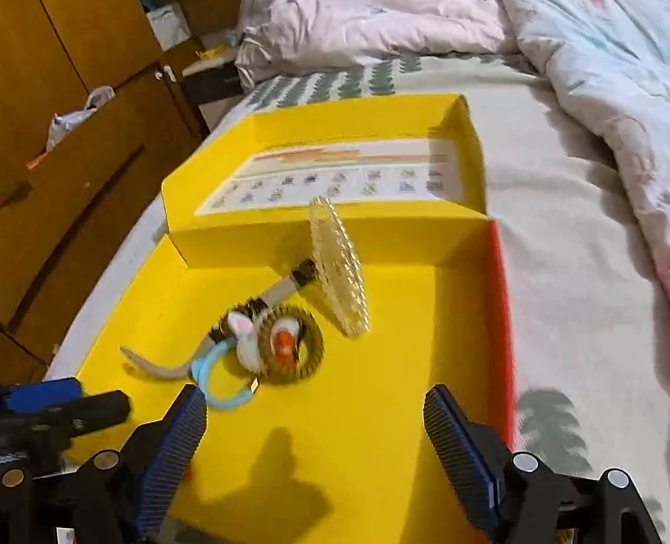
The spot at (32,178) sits 662 millimetres from the camera.
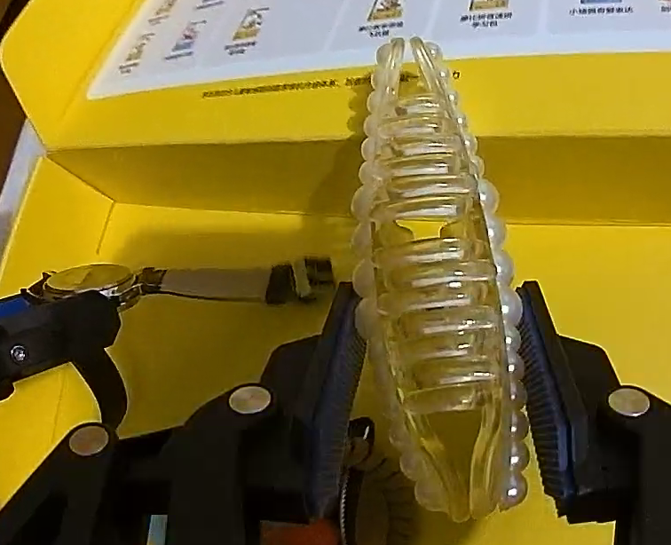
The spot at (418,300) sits 110 millimetres from the camera.
